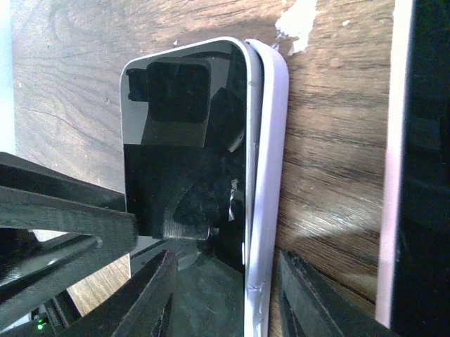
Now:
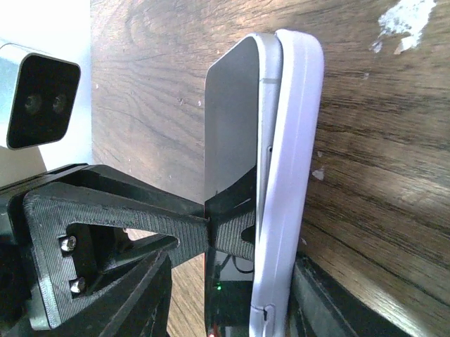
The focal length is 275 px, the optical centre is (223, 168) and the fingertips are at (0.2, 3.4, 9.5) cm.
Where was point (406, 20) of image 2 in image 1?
[295, 25]
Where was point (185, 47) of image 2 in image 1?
[110, 45]
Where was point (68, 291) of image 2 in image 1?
out of view
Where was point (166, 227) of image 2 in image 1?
[84, 224]
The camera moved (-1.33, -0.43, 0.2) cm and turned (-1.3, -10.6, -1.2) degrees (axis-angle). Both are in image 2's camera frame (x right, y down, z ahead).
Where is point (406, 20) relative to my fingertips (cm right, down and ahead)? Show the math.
Match in image 1: (295, 25)
Lens distortion: small
With the camera's turn undone = (295, 25) rotated by (1.3, 10.6, 1.2) degrees = (358, 9)
Disparity in x = 358 - 406 = -48 px
Pixels from centre = 358 - 223 = 135 px
Depth = (focal length * move right - pixels from centre * move ahead) / disparity = (275 * (-1.33) - 135 * 0.2) / (-48) = (-365.75 - 27) / (-48) = -392.75 / (-48) = 8.2 cm
Right of the camera = (x - centre x) * depth / focal length = (406 - 223) * 8.2 / 275 = 5.5 cm
Down from the camera = (y - centre y) * depth / focal length = (20 - 168) * 8.2 / 275 = -4.4 cm
Offset = (right, down, depth) - fingertips = (5.5, -4.4, 8.2) - (0.2, 3.4, 9.5) = (5.3, -7.8, -1.3) cm
Between the fingers? no
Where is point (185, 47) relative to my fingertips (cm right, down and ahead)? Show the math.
Match in image 1: (110, 45)
Lens distortion: small, but the parallax is too slight for a reliable depth
Depth by eye ≈ 19.1 cm
Right of the camera = (x - centre x) * depth / focal length = (185 - 223) * 19.1 / 275 = -2.6 cm
Down from the camera = (y - centre y) * depth / focal length = (47 - 168) * 19.1 / 275 = -8.4 cm
Offset = (right, down, depth) - fingertips = (-2.6, -8.4, 19.1) - (0.2, 3.4, 9.5) = (-2.8, -11.8, 9.6) cm
Between the fingers? no
